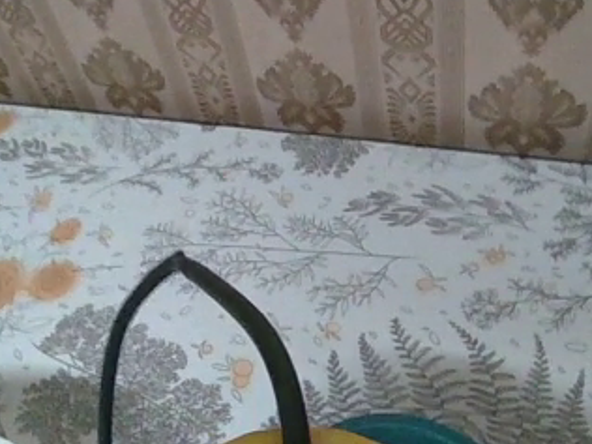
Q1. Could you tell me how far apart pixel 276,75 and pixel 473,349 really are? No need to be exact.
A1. Measured point to point, pixel 276,75 and pixel 473,349 are 0.22 m apart.

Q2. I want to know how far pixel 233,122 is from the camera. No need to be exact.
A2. The range from the camera to pixel 233,122 is 0.53 m.

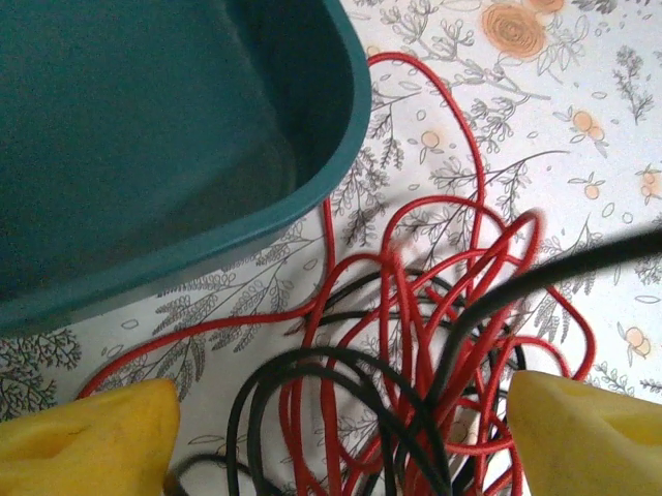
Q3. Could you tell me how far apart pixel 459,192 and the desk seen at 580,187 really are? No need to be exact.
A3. Measured point to point, pixel 459,192 and the desk seen at 580,187 are 0.07 m apart.

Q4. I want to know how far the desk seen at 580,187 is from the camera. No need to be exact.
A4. The range from the camera to the desk seen at 580,187 is 0.20 m.

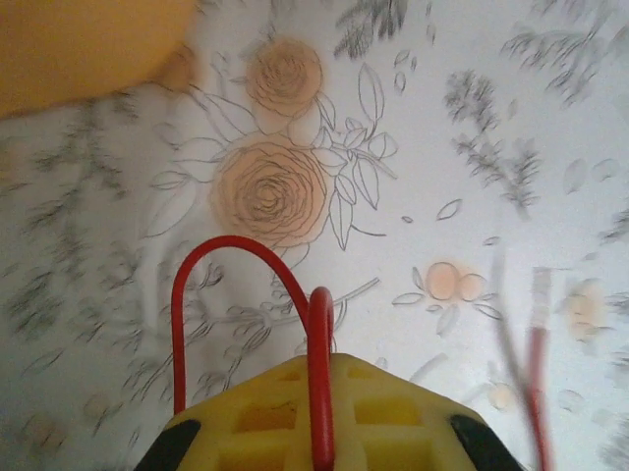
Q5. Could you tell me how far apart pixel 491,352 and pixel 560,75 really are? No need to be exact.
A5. Measured point to point, pixel 491,352 and pixel 560,75 are 0.10 m apart.

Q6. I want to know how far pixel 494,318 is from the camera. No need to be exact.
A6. The range from the camera to pixel 494,318 is 0.13 m.

